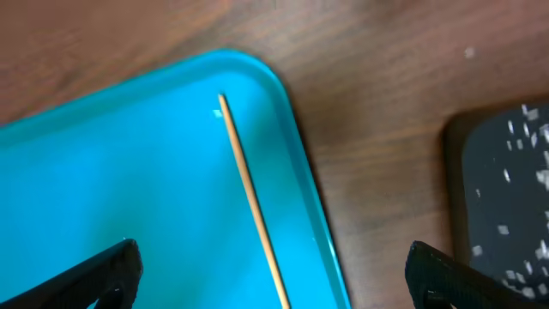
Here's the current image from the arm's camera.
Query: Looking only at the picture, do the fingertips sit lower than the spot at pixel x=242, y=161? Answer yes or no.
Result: Yes.
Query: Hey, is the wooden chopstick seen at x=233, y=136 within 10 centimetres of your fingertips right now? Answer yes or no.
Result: No.
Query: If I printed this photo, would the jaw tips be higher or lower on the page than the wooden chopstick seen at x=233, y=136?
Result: Lower.
